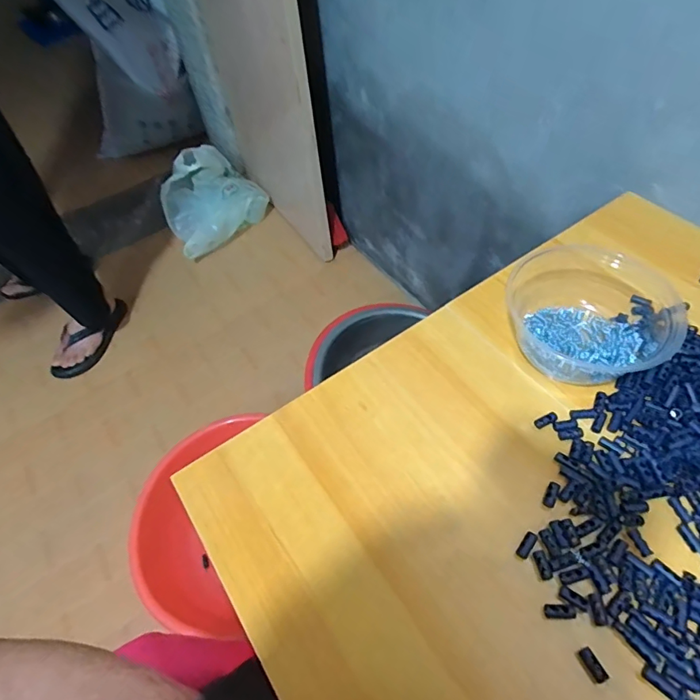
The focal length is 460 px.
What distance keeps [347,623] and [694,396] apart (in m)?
0.318

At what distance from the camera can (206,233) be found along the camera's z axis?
1237 mm

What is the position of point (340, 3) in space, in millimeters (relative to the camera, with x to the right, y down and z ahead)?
(-17, -616, 820)

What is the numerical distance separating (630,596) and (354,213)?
41.39 inches

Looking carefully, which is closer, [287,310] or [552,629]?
[552,629]

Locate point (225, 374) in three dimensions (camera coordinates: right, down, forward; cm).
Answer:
(-29.4, 5.8, 108.8)

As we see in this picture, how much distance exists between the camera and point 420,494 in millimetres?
357

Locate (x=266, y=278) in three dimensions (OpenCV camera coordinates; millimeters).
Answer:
(-225, -192, 1248)

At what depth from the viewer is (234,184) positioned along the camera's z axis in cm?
122.7

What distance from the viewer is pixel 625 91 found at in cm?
50.0

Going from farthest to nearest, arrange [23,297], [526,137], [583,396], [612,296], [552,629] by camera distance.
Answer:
[23,297], [526,137], [612,296], [583,396], [552,629]

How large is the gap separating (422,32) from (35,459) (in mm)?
1103

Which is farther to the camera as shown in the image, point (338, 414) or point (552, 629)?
point (338, 414)

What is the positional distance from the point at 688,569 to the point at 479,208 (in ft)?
1.976

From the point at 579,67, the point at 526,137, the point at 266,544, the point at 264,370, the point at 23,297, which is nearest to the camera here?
the point at 266,544

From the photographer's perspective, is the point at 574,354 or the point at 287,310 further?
the point at 287,310

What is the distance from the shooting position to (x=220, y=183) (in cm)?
128.2

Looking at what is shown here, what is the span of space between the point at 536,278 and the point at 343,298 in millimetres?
776

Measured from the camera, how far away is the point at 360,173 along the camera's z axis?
43.19 inches

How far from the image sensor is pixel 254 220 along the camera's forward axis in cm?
131.9

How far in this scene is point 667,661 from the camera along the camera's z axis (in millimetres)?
279

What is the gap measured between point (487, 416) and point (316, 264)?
3.071 feet

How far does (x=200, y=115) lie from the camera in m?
1.507
